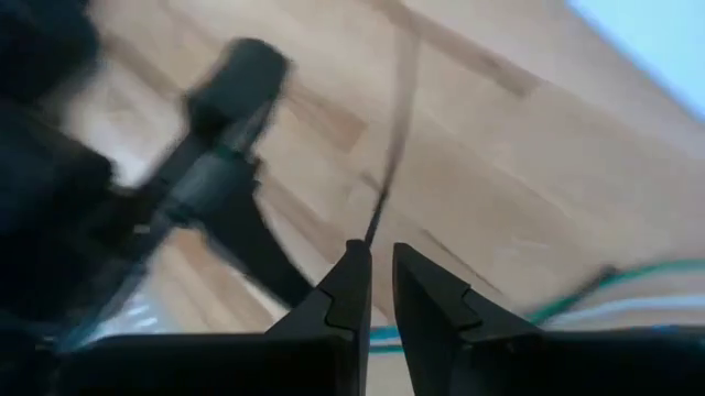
<question>Tell me the distance between the camera and the point at (551, 180).
a: 36 millimeters
b: 77 millimeters
c: 351 millimeters
d: 164 millimeters</question>
<answer>d</answer>
<question>which is deeper the point at (555, 261) or the point at (416, 378)
a: the point at (555, 261)
b: the point at (416, 378)</question>
<answer>a</answer>
<question>How far off is the point at (689, 144) from whoever took this picture?
a: 139 millimeters
b: 22 millimeters
c: 75 millimeters
d: 41 millimeters</question>
<answer>a</answer>
<question>From the camera's point of view, how much farther is the point at (180, 243) than the point at (350, 149)?
a: 470 millimeters
b: 274 millimeters
c: 159 millimeters
d: 93 millimeters</question>
<answer>d</answer>
<question>how far is it the point at (416, 378) to the point at (350, 149)
a: 676 millimeters
b: 154 millimeters
c: 323 millimeters</question>
<answer>b</answer>
<question>If I'm looking through this camera, how far away is the point at (201, 106)?
a: 105 millimeters
b: 48 millimeters</question>
<answer>a</answer>
<question>Say how far the point at (201, 106) is from the point at (689, 144).
a: 181 millimeters
b: 29 millimeters
c: 54 millimeters
d: 99 millimeters</question>
<answer>a</answer>
